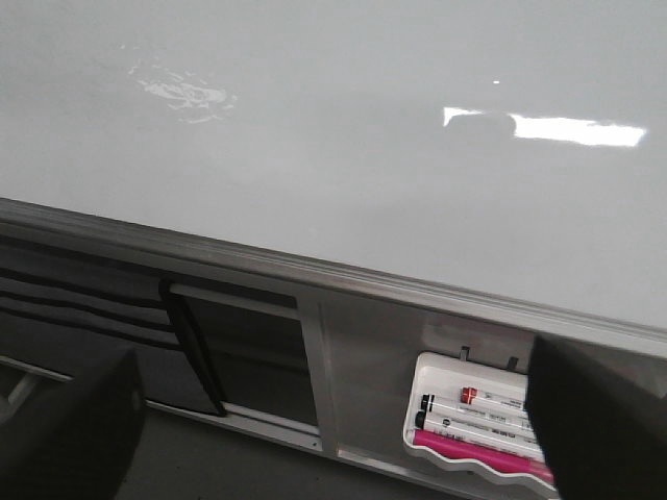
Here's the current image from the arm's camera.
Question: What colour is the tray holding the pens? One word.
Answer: White

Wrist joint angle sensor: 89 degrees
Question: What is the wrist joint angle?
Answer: The wrist joint angle is 89 degrees.

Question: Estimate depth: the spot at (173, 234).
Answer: 15.1 inches

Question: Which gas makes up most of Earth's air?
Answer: Nitrogen

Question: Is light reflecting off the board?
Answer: Yes, it is

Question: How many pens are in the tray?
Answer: Four pens

